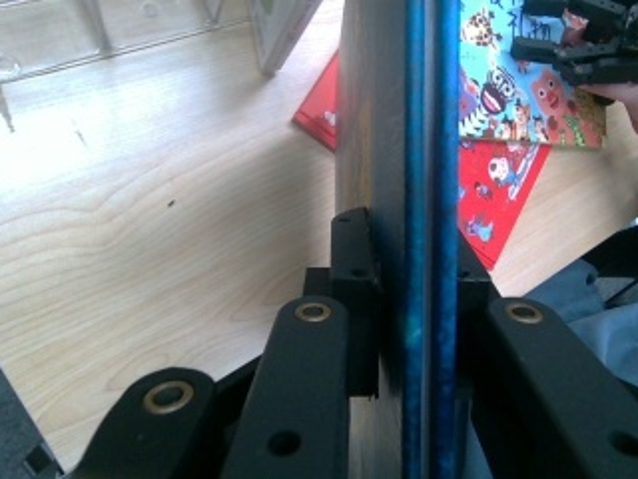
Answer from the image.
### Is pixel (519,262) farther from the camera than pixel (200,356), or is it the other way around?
pixel (519,262)

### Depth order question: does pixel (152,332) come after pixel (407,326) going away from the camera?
Yes.

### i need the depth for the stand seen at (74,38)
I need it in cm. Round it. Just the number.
31

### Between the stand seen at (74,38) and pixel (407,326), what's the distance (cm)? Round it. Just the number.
33

